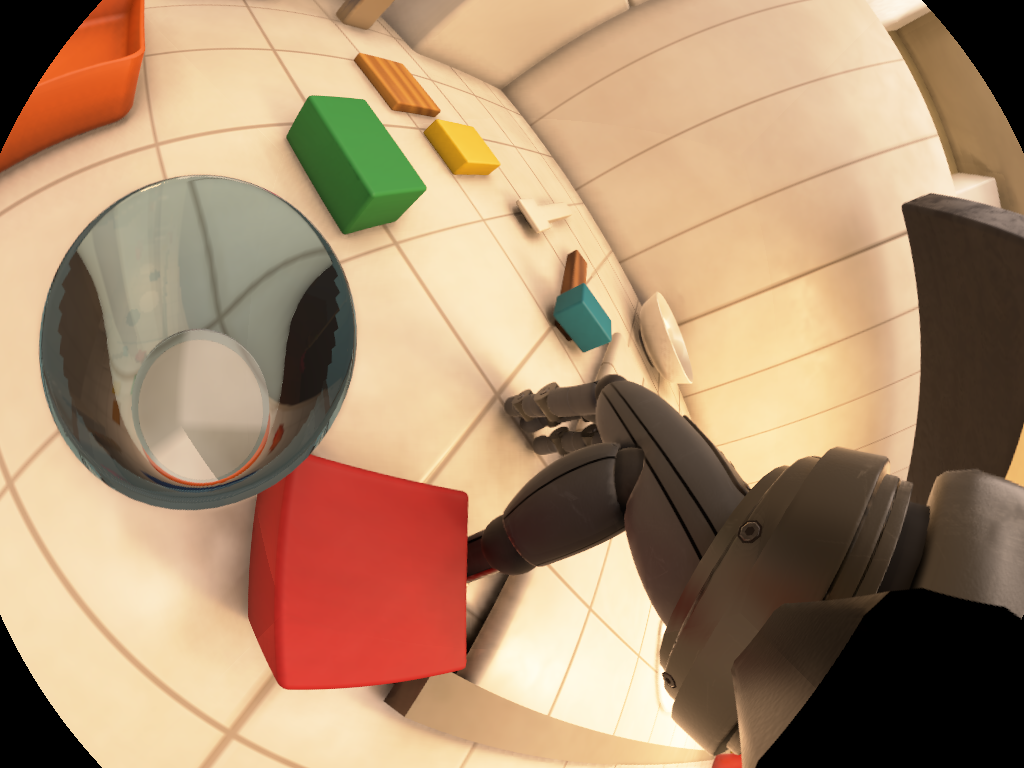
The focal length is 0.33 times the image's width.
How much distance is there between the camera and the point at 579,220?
17.79 inches

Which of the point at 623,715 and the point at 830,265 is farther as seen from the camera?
the point at 830,265

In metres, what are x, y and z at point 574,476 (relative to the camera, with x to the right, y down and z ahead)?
(0.015, 0.022, 0.078)

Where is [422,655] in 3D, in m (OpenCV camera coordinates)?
(-0.020, 0.062, 0.058)

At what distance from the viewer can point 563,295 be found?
262 mm

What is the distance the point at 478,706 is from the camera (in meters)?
0.091

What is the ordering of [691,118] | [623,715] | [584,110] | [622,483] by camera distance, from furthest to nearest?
[584,110] > [691,118] > [623,715] > [622,483]

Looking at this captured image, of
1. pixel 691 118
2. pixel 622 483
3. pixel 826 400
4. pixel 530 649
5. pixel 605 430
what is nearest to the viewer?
pixel 622 483

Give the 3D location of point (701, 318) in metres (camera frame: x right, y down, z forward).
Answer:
(0.343, -0.118, 0.539)

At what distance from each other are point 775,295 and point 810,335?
4.40 inches

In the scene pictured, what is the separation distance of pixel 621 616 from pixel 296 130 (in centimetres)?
35.1

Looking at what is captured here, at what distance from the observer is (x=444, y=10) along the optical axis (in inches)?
8.47

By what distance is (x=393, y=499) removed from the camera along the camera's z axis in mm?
69

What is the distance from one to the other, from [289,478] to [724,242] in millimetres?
619

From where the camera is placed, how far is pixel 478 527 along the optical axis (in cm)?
14.7

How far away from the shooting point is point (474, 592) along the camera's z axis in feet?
0.431

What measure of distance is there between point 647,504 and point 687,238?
0.562 meters

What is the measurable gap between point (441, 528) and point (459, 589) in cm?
1.7

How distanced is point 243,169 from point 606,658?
0.335m

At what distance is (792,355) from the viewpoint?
48.5 cm

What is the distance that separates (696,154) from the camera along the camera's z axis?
15.64 inches

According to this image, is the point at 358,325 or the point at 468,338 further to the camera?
the point at 468,338

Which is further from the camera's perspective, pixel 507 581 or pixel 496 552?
pixel 507 581
